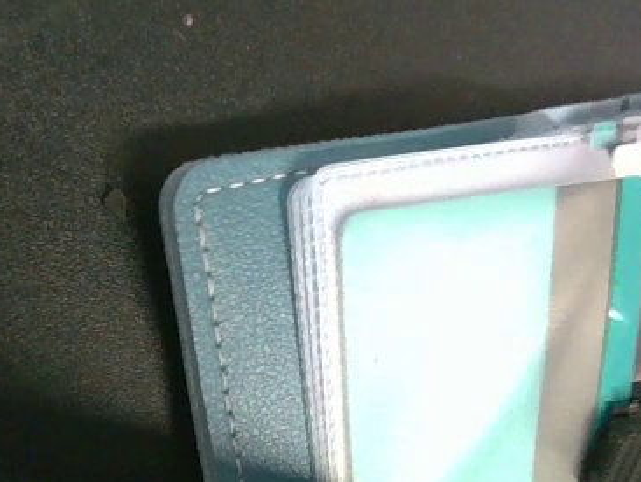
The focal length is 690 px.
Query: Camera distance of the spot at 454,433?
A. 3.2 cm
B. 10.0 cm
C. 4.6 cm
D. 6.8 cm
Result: B.
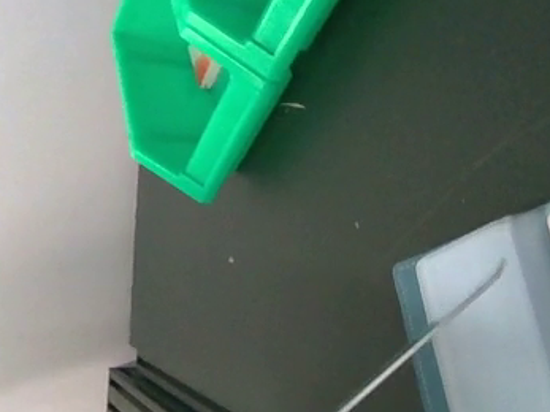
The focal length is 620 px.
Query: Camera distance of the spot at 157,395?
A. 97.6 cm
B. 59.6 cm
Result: B.
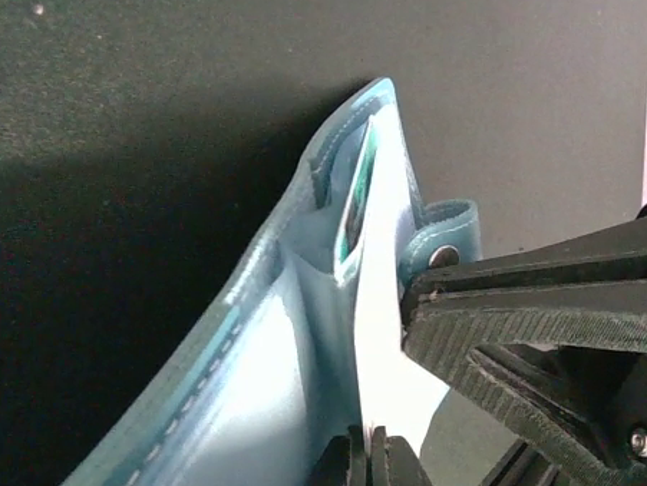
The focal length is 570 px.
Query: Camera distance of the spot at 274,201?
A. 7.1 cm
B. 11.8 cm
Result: B.
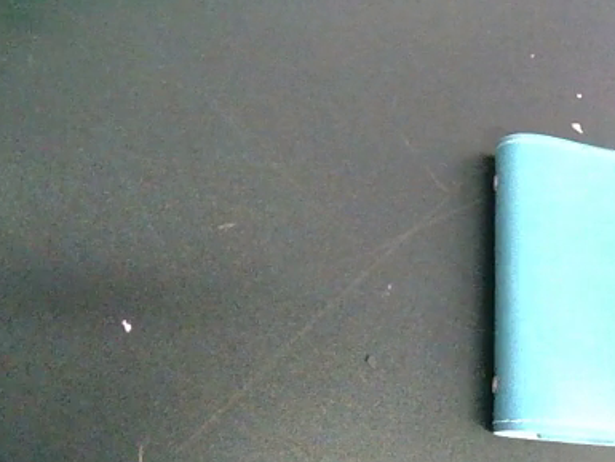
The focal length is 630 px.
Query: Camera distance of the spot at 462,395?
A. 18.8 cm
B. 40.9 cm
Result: A.
